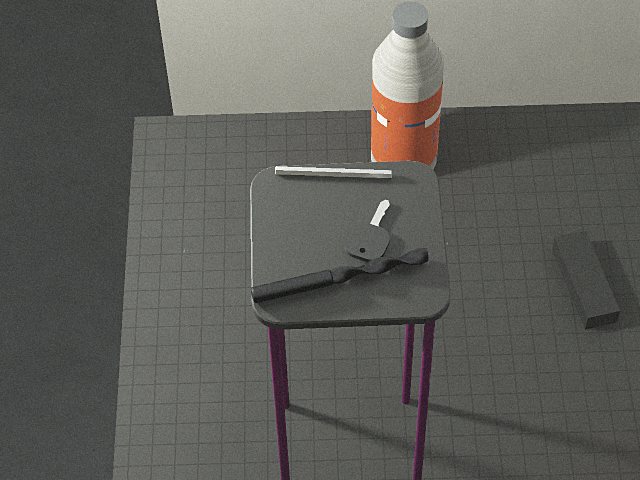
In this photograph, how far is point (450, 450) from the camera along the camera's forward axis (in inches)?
48.74

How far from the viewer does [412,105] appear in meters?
1.305

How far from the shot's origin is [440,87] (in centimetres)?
131.3

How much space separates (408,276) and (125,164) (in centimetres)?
149.0

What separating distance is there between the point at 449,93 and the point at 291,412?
77.3 centimetres

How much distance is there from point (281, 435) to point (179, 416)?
0.647 feet

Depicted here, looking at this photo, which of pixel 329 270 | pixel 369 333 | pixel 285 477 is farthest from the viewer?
pixel 369 333

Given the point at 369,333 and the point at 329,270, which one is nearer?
the point at 329,270

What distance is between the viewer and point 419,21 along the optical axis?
1.252 metres

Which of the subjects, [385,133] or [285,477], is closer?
[285,477]

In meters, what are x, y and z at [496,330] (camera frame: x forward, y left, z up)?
(1.303, -0.153, -0.079)

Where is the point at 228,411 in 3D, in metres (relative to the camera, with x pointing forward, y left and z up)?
(1.262, 0.077, -0.144)

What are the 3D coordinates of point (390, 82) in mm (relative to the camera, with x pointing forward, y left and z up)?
(1289, -60, 135)

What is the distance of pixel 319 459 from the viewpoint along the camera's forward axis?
1235 millimetres

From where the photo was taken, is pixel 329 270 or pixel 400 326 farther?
pixel 400 326

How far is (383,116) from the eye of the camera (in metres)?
1.330

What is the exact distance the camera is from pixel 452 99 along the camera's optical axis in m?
1.942

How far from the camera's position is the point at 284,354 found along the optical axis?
1.191 m

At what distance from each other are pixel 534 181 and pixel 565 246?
0.091 m

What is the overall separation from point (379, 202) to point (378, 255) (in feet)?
0.147

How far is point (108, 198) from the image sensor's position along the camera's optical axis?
7.743ft

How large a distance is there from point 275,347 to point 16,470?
1202 millimetres

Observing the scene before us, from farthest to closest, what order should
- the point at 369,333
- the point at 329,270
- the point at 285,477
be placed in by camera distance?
1. the point at 369,333
2. the point at 285,477
3. the point at 329,270
